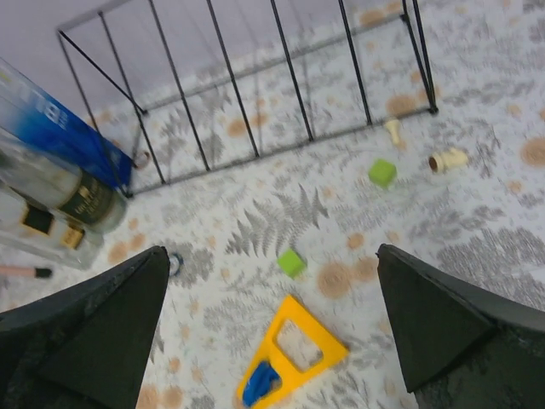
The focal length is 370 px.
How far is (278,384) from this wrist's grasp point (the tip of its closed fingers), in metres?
0.321

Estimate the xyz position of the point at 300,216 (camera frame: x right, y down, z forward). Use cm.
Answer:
(3.8, 1.6, 50.5)

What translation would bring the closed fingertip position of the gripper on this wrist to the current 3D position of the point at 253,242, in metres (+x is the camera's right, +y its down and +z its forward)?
(-0.027, 0.033, 0.365)

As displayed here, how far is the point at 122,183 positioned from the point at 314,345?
432mm

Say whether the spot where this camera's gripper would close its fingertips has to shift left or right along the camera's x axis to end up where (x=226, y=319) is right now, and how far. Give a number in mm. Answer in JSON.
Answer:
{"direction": "left", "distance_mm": 59}

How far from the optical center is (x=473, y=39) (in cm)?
52.0

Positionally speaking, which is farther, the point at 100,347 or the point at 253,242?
the point at 253,242

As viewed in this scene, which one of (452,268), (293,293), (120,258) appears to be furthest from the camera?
(120,258)

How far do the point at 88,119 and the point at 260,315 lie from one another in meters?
0.626

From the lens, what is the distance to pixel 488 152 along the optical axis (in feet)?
1.449

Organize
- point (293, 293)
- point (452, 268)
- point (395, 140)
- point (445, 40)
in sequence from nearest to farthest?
point (452, 268) → point (293, 293) → point (395, 140) → point (445, 40)

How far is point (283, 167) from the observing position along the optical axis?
1.810 ft

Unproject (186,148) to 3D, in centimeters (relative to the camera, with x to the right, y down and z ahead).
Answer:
(-15.3, -9.9, 65.3)

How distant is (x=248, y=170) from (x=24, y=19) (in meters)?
0.498

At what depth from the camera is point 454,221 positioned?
422 mm

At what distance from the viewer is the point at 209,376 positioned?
1.491 ft

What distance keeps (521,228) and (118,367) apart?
0.426 metres

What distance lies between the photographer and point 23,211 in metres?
0.506

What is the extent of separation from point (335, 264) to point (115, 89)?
2.083 feet

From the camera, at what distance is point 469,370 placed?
79mm

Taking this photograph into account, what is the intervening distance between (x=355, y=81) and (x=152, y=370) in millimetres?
511

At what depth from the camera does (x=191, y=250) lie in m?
0.551

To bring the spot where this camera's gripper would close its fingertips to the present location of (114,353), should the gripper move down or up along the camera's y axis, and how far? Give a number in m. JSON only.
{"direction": "down", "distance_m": 0.021}

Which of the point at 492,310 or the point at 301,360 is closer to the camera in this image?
the point at 492,310

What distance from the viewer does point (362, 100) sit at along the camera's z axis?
0.542 meters

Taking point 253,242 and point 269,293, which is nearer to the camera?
point 269,293

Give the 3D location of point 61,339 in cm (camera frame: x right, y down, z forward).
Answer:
(-4.4, 2.8, 7.7)
